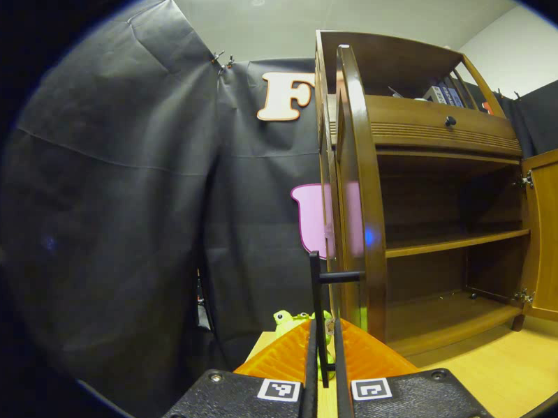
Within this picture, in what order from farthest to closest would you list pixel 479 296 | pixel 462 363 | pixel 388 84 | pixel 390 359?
1. pixel 388 84
2. pixel 479 296
3. pixel 462 363
4. pixel 390 359

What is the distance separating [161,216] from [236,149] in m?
0.44

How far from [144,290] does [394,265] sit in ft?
2.46

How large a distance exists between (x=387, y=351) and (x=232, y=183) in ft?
2.48

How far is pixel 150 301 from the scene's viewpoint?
1.215ft

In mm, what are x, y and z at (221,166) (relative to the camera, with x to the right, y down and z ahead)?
(-204, -167, 754)

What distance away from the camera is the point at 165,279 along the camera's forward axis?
432mm

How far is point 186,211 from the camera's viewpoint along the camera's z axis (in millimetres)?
537

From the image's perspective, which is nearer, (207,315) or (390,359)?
(390,359)

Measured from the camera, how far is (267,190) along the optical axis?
2.601 feet

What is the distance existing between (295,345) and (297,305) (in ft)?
2.44

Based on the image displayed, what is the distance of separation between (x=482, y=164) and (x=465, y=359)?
56.6 cm

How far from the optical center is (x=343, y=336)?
0.11 m

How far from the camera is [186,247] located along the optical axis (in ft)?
1.71

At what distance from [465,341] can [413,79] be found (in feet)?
3.44

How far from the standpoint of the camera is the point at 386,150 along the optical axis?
1.209 feet

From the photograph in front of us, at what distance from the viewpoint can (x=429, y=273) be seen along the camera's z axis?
654 mm

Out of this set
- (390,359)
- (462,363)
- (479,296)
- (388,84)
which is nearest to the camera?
(390,359)

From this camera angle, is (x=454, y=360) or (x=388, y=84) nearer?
(x=454, y=360)

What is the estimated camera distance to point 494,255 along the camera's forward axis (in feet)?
1.49

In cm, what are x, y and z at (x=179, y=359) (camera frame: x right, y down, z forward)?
(-28.5, 41.9, 40.4)

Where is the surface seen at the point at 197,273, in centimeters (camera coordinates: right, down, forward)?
(-24.1, 20.0, 58.6)

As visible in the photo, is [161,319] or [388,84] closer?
[161,319]
